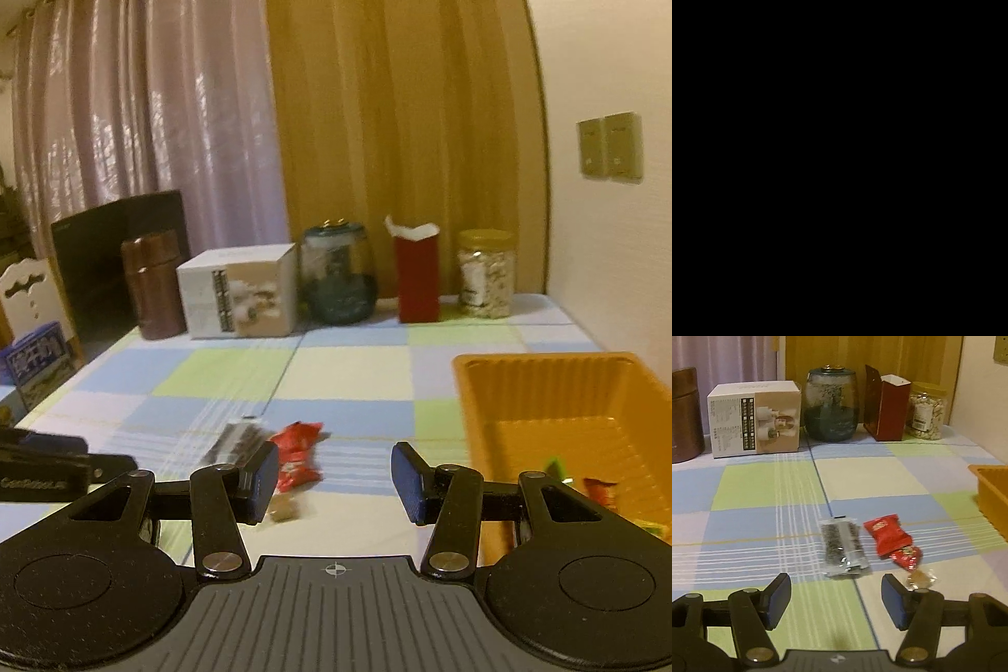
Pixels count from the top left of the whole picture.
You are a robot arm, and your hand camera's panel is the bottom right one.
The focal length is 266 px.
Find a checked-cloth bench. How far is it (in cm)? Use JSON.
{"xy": [759, 492], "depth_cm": 41.1}
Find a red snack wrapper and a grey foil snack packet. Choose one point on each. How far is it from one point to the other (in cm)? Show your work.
Red snack wrapper: at (888, 534), depth ≈ 31.2 cm
Grey foil snack packet: at (843, 548), depth ≈ 29.5 cm
Offset across the image ≈ 5.6 cm
Depth offset = 31.2 − 29.5 = 1.7 cm
Straight-line distance = √(offset across the image² + depth offset²) = √(5.6² + 1.7²) = 5.9 cm
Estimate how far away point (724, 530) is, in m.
0.33
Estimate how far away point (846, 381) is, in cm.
51.3
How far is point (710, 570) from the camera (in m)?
0.28
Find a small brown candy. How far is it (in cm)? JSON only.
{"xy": [920, 581], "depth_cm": 26.8}
